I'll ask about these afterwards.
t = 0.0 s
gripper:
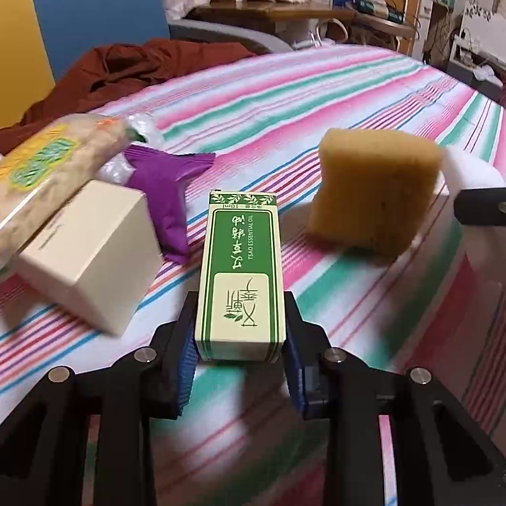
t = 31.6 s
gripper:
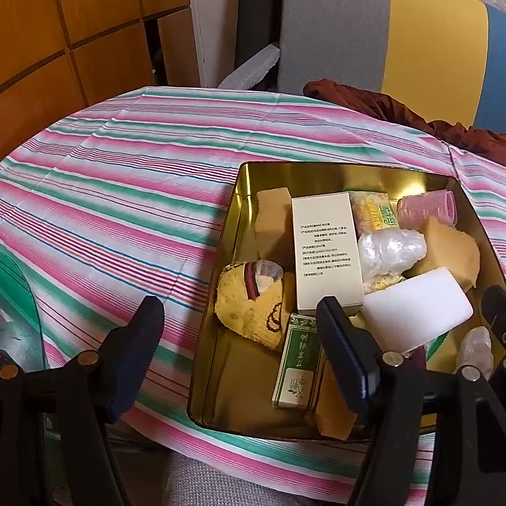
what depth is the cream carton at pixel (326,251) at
21.5 cm
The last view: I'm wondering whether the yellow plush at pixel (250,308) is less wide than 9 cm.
yep
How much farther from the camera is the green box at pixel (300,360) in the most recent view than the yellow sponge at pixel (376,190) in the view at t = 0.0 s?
6.6 cm
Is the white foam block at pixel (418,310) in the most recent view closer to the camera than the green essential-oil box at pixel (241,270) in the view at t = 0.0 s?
nope
